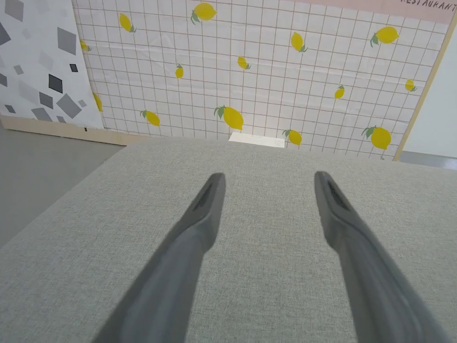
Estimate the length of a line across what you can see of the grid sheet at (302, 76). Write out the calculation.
Real size ≈ 122.3 cm
Edges: (84, 54), (423, 89)
Size in pixels = √((423 − 84)² + (89 − 54)²) = 341 px
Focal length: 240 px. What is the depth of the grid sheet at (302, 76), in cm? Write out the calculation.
Depth = focal length × real size ÷ size in pixels = 240 × 122.3 ÷ 341 = 86.1 cm
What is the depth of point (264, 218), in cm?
26.8
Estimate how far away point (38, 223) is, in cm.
26.2
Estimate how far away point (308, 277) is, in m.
0.21
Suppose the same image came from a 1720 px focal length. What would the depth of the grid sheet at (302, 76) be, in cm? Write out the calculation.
Depth = focal length × real size ÷ size in pixels = 1720 × 122.3 ÷ 341 = 616.9 cm
